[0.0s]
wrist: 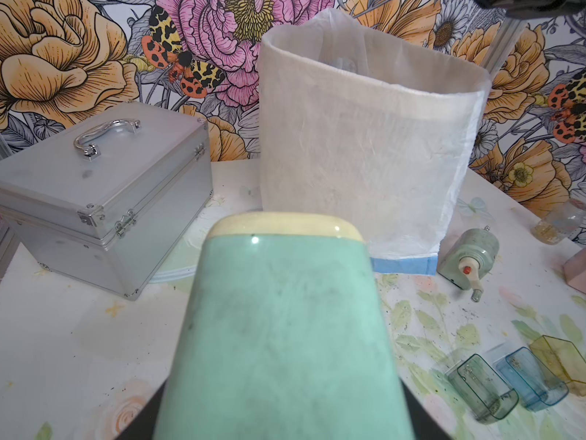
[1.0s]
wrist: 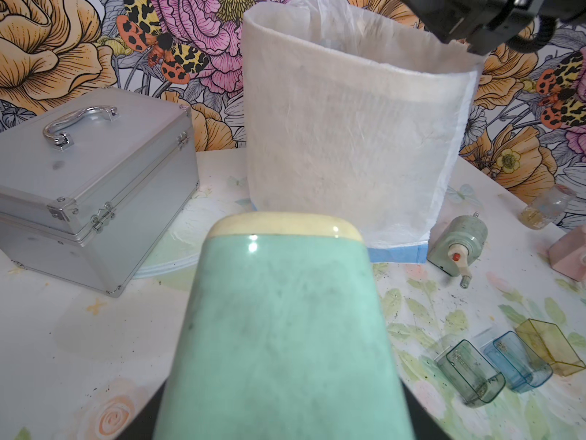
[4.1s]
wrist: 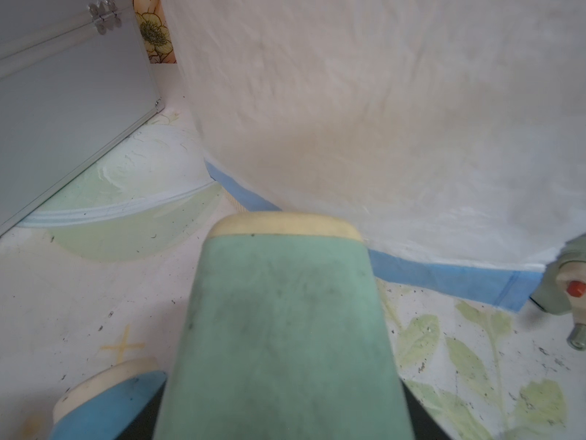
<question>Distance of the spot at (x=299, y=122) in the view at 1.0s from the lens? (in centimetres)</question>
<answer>25.0</answer>
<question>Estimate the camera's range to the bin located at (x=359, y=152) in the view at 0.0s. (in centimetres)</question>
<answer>24.8</answer>
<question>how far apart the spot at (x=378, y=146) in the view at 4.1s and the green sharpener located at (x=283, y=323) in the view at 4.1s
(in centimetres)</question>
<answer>6.9</answer>
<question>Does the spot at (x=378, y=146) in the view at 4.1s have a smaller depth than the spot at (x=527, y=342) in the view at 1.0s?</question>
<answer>yes</answer>
